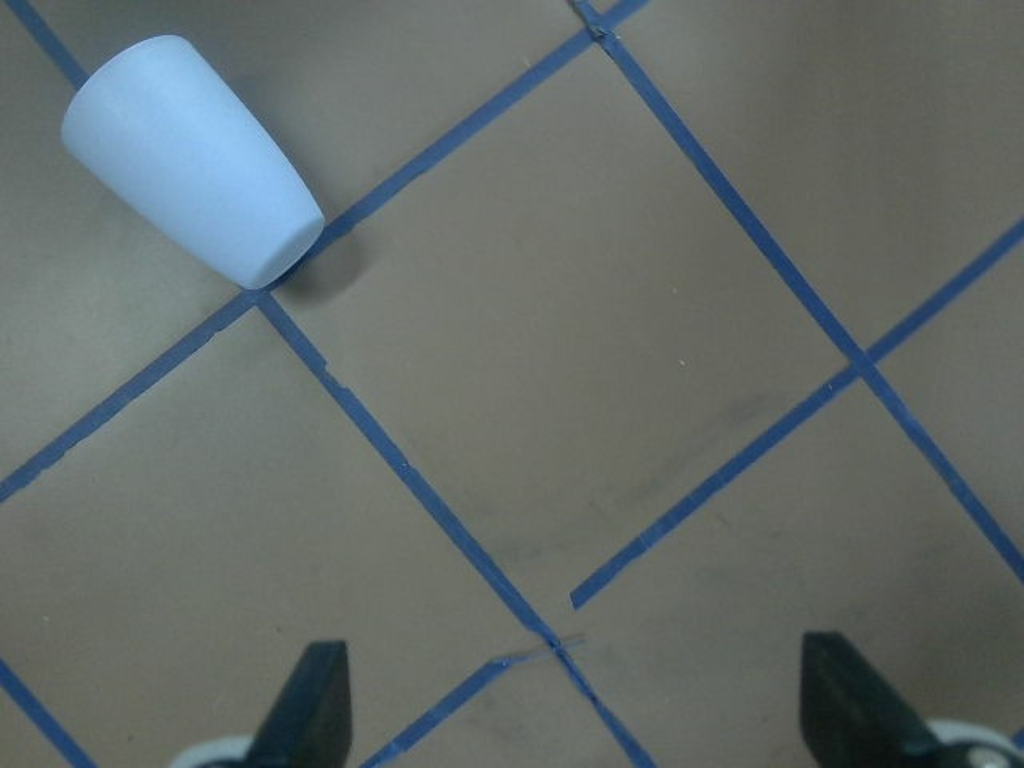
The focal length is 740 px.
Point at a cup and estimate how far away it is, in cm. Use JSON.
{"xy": [154, 124], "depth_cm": 32.6}
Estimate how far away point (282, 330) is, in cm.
40.4
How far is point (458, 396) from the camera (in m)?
0.411
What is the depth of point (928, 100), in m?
0.425
